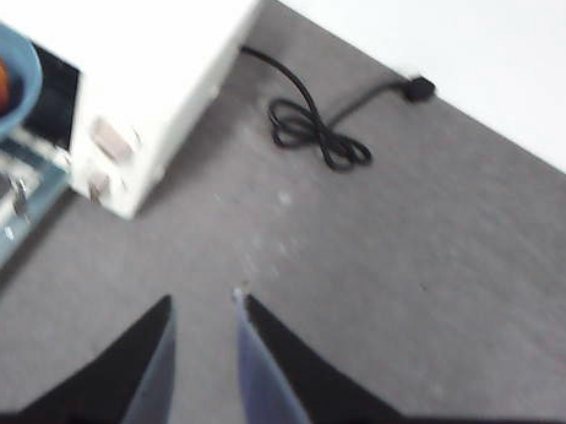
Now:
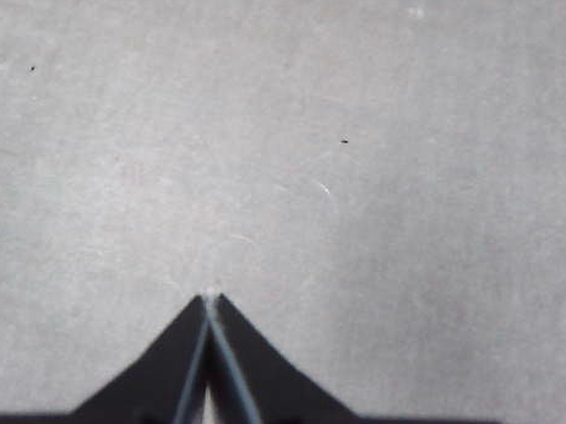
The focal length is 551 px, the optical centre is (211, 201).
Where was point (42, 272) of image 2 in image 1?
out of view
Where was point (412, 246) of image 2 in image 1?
out of view
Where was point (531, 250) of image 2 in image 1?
out of view
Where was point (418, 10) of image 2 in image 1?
[439, 389]
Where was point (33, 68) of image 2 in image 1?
hidden
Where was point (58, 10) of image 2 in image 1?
hidden
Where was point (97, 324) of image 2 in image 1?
out of view
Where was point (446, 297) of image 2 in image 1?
out of view
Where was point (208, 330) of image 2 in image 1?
on the gripper
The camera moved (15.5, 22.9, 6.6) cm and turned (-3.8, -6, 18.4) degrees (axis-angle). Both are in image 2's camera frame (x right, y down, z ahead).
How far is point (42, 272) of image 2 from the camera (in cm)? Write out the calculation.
In image 1: out of view, so can't triangulate
Depth ≈ 36.5 cm
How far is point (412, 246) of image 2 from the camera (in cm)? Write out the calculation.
In image 1: out of view, so can't triangulate
Depth ≈ 38.8 cm
